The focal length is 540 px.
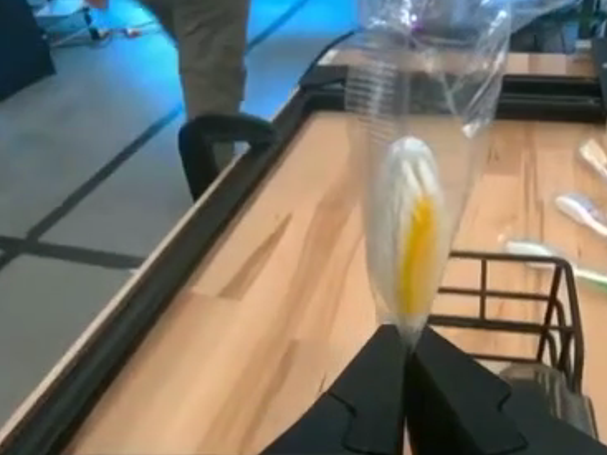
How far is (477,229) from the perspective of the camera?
400 mm

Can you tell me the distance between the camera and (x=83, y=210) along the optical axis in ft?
7.053

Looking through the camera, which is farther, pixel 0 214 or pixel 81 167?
pixel 81 167

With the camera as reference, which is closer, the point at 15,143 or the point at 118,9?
the point at 15,143

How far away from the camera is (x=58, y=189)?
232.0 cm

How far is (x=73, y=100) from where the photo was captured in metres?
3.101

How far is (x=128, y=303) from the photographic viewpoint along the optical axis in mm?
369

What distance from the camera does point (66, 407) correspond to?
1.003 ft

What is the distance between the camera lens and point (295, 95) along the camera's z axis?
1.974 ft

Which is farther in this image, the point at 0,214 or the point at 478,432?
the point at 0,214

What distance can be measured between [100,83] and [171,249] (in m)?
3.140

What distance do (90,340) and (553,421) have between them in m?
0.327

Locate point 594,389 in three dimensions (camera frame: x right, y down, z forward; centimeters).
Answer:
(16.0, 8.9, 27.5)

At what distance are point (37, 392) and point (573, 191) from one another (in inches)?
16.00

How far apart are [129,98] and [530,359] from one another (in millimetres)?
3027

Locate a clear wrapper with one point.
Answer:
[407, 240]

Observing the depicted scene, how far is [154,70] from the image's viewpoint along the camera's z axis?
130.75 inches

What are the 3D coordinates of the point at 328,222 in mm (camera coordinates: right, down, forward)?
(21, -4, 434)
